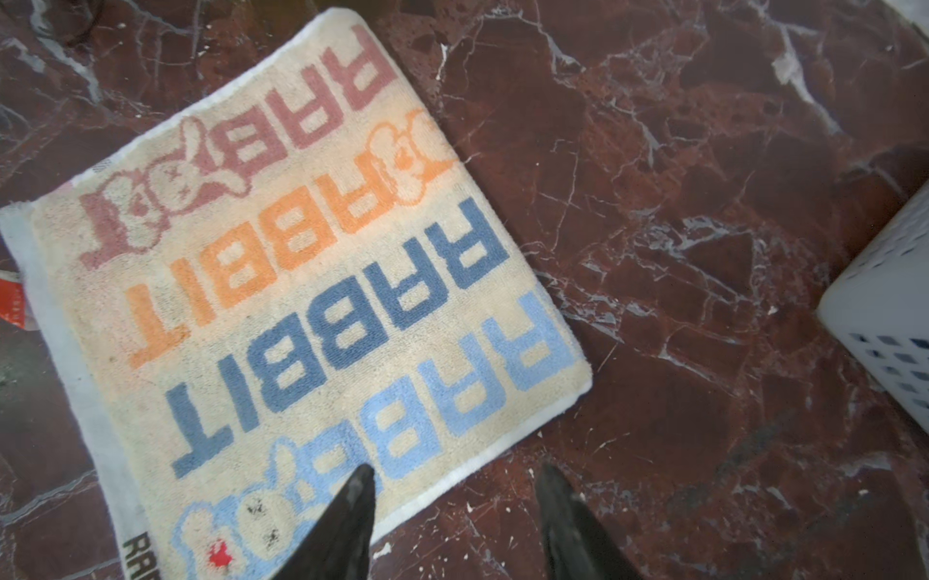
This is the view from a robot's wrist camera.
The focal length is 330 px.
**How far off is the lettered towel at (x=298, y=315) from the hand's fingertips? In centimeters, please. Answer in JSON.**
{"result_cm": 13.4}

